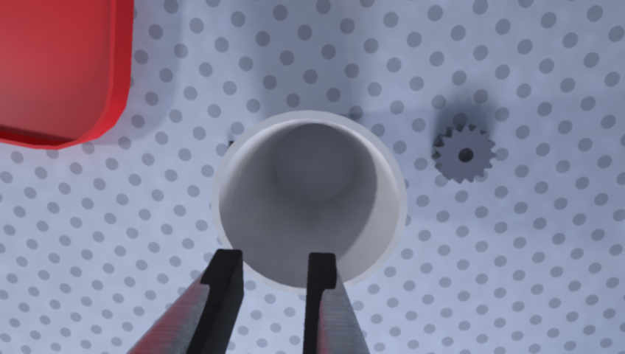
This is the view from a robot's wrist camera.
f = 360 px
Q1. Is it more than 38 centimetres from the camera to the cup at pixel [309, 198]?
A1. No

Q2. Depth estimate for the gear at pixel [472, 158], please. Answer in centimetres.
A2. 19.7 centimetres

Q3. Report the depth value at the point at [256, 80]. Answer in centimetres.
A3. 19.9 centimetres

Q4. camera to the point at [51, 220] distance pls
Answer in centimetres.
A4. 22.8 centimetres

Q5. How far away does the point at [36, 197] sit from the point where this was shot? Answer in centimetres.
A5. 22.4 centimetres

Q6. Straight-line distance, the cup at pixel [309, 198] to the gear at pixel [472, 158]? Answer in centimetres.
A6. 9.5 centimetres

